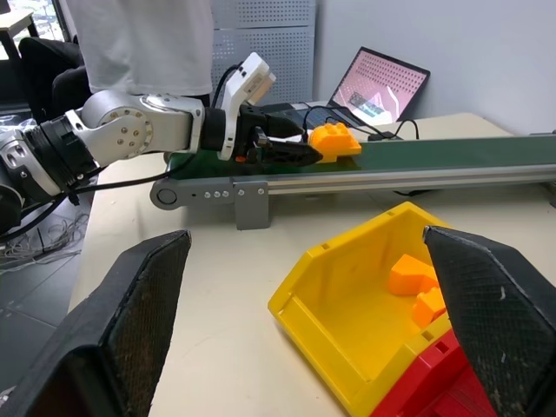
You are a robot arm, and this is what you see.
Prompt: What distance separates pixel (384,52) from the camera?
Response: 107.7 cm.

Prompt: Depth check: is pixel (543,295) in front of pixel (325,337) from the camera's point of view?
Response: Yes.

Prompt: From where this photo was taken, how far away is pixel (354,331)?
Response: 30.7 cm.

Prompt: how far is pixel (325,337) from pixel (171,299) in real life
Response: 20.0 cm.

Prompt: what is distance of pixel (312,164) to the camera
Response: 43.5 cm.

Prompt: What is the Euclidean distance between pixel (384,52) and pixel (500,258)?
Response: 116.5 cm.

